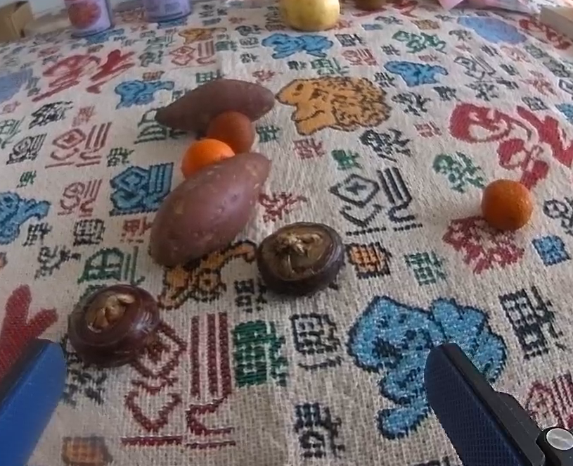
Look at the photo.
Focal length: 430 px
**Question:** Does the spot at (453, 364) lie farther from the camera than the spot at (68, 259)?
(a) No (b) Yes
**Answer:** a

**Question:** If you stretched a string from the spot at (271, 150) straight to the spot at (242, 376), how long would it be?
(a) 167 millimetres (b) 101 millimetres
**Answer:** a

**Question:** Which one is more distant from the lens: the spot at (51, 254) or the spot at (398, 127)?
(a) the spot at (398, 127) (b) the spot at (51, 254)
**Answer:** a

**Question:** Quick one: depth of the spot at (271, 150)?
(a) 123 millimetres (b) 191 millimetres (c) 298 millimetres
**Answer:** c

